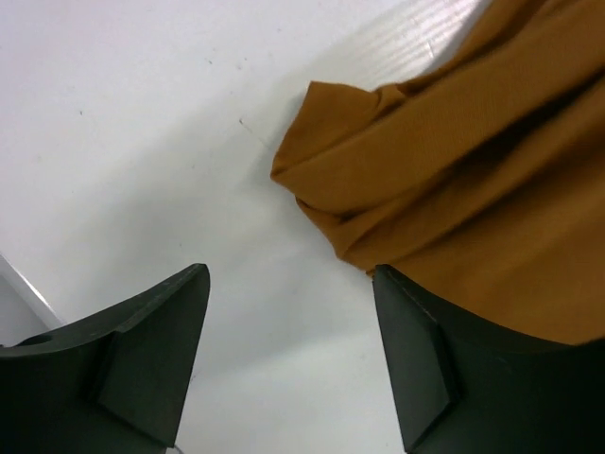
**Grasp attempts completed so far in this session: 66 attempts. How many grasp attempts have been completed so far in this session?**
A total of 66 attempts have been completed so far.

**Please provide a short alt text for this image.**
Brown fabric on a pale surface near open gripper fingers

**How long would a straight line from the point at x=454, y=189 to the point at x=170, y=30 be (cm)? Just the number.**
16.0

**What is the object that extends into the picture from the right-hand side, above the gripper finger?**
It is a piece of brown fabric with several folds.

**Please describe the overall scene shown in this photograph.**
A crumpled piece of brown fabric lies on a pale, lightly marked surface and extends beyond the right edge of the view. Two dark gripper fingers are visible at the bottom of the picture, spread apart. A grey strip is visible at the lower left, past the edge of the pale surface.

**Tell me the distance from the viewpoint to the point at x=454, y=189. I need it in cm. Just the number.**
18.5

